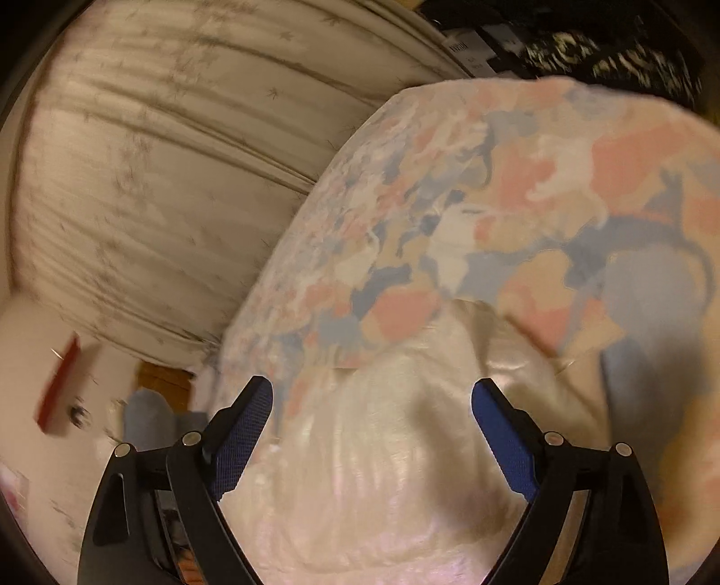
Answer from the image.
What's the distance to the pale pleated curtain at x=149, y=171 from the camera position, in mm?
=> Roughly 1048mm.
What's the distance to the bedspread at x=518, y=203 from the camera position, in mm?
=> Roughly 288mm.
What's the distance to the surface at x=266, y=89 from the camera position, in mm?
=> Roughly 954mm.
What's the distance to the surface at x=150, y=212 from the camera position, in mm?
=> Roughly 1207mm.
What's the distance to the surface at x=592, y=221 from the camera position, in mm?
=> Roughly 203mm.
